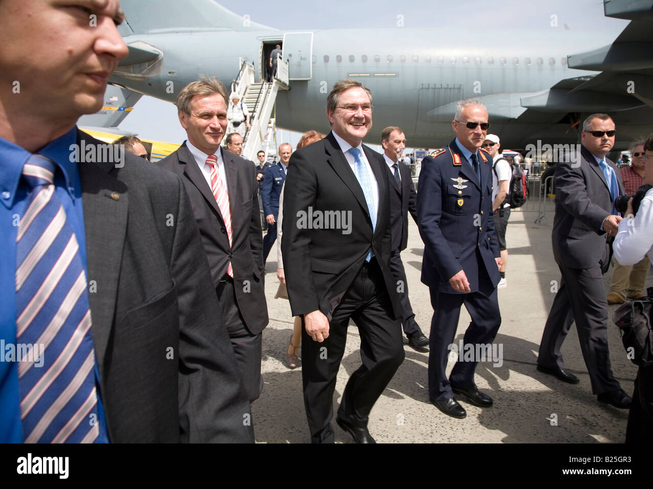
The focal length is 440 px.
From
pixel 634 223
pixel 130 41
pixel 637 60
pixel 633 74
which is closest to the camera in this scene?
pixel 634 223

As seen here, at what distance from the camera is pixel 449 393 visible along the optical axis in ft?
11.3

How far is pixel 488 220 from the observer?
3619 millimetres

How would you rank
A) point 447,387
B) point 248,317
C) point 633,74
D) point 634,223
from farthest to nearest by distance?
point 633,74 > point 447,387 > point 248,317 > point 634,223

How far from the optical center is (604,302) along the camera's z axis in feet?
11.3

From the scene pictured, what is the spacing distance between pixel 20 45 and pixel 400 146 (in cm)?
504

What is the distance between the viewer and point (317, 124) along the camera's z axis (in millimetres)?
16717

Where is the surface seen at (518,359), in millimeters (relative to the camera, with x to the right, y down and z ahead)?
(1885, 1131, 4331)

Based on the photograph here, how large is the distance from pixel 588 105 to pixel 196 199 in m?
15.2

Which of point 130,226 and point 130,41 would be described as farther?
point 130,41

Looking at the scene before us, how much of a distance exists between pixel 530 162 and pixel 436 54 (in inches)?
785

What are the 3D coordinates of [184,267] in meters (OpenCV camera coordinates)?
(-0.37, 0.06, 1.14)

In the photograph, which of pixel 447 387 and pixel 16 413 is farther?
pixel 447 387

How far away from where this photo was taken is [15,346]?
832 mm

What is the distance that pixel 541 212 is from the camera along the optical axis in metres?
13.4

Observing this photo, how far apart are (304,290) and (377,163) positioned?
103 cm

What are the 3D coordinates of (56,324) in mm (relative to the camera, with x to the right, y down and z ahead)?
(-546, 162, 884)

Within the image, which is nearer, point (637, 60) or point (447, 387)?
point (447, 387)

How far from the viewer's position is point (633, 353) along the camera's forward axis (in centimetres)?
214

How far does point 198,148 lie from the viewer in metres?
2.85

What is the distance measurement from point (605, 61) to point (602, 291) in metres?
9.22

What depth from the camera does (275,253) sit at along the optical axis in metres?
9.55

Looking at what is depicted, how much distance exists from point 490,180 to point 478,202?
291 millimetres
